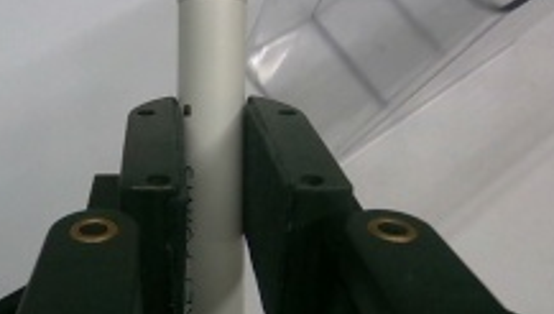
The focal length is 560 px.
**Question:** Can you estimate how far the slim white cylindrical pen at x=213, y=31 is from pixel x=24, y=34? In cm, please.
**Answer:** 15

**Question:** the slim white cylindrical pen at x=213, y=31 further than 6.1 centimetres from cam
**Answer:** Yes.

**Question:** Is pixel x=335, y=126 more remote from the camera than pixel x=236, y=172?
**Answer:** Yes.

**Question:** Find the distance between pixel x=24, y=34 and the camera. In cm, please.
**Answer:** 21

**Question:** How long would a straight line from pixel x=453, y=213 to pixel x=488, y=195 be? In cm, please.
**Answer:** 2

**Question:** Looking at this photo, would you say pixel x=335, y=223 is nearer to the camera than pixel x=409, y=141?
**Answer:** Yes.

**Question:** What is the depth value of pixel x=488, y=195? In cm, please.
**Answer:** 24

